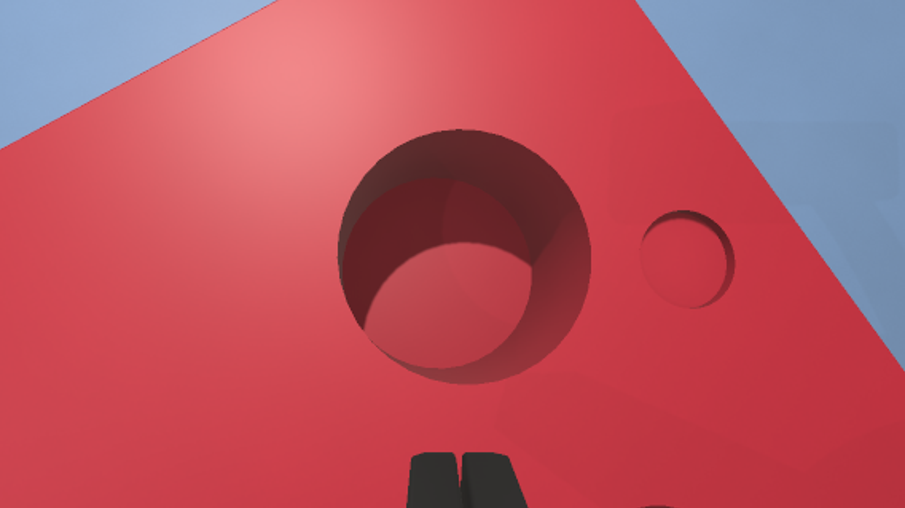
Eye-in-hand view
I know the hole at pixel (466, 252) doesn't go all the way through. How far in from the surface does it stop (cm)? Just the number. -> 4.5
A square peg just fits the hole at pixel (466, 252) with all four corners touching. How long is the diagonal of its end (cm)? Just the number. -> 5.5
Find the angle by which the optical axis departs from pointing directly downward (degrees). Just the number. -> 11
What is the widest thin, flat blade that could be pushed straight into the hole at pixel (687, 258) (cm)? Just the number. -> 2.2
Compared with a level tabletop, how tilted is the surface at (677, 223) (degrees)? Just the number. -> 0
